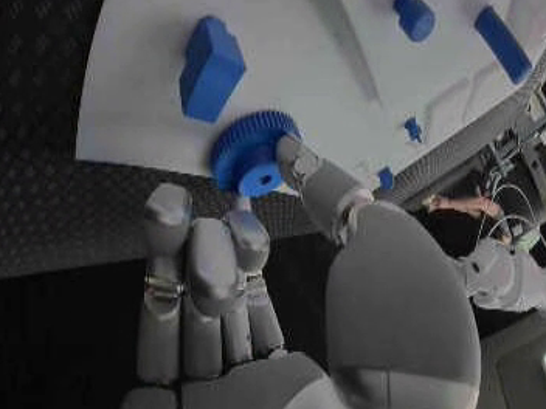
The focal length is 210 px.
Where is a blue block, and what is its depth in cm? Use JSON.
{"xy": [214, 64], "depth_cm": 4.8}
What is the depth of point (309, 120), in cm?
13.0
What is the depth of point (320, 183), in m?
0.089
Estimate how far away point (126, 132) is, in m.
0.076
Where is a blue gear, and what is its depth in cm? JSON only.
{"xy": [242, 161], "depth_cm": 11.7}
